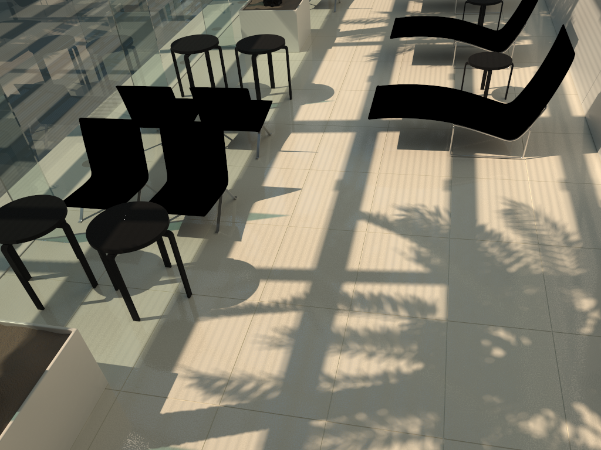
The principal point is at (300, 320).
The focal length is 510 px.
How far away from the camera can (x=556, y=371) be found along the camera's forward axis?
385 cm

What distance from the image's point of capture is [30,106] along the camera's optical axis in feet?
17.2

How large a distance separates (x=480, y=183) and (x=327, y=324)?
8.84ft

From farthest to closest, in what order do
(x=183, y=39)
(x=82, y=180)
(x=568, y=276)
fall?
(x=183, y=39), (x=82, y=180), (x=568, y=276)

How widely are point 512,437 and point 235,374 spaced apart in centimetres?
207

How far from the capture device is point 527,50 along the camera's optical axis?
26.7 ft

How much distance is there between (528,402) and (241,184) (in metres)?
3.94

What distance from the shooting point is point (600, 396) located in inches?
145

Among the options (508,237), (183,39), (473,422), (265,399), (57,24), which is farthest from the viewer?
(183,39)

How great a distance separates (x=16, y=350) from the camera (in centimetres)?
355

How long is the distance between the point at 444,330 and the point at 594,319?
122 centimetres

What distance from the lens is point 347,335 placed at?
425cm

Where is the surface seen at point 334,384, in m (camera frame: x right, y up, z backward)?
(0.26, -0.49, -3.91)

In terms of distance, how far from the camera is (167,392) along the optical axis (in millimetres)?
3970

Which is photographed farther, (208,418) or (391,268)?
(391,268)

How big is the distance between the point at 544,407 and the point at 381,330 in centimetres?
134

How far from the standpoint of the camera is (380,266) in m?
4.82

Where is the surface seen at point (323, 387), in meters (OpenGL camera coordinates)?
(0.17, -0.52, -3.90)

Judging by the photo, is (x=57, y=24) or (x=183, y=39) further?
(x=183, y=39)

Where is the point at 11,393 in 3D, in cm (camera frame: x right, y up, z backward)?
(-186, -47, -329)

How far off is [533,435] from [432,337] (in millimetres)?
1058

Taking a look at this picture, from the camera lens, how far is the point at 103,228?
4.22m

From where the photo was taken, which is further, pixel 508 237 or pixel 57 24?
pixel 57 24
